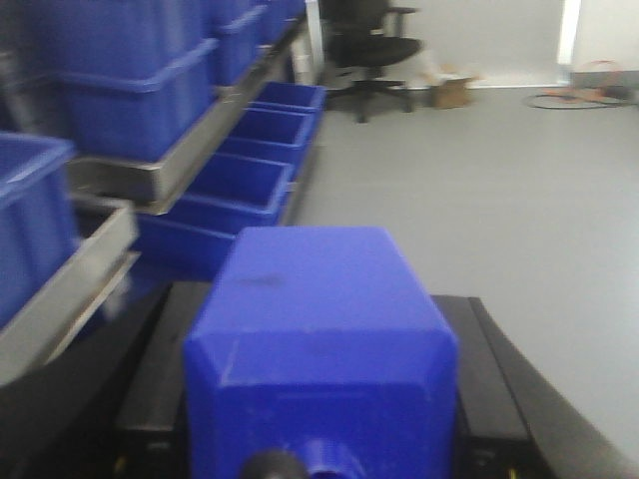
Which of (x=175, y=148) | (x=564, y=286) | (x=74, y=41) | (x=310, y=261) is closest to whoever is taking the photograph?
(x=310, y=261)

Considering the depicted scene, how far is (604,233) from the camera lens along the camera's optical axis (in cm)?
194.4

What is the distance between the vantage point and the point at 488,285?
1.743 meters

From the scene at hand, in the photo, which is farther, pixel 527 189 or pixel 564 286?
pixel 527 189

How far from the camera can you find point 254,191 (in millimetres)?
1843

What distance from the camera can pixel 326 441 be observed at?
0.073 m

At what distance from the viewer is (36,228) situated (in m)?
0.587

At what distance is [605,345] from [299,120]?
1.486 metres

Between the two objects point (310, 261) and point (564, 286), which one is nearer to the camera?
point (310, 261)

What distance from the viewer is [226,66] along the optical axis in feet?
4.171

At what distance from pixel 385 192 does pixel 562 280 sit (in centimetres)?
91.9

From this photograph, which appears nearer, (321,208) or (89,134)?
(89,134)

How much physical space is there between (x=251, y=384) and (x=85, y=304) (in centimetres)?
67.7

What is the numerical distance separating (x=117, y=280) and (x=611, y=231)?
191.0 cm

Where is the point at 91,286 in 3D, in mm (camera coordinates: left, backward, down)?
(299, -689, 95)

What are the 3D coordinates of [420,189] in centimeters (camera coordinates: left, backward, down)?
(-54.7, -240.4, -14.2)

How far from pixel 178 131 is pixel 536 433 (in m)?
1.000

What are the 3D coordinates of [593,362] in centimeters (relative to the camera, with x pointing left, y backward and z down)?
(-80.9, -141.7, 41.0)

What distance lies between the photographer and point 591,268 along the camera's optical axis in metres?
1.769

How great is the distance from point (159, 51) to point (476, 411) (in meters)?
0.929

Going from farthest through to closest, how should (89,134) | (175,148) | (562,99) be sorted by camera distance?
(562,99) → (175,148) → (89,134)

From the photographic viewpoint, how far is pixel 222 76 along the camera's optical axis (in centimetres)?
125.9

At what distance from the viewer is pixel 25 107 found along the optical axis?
0.732m
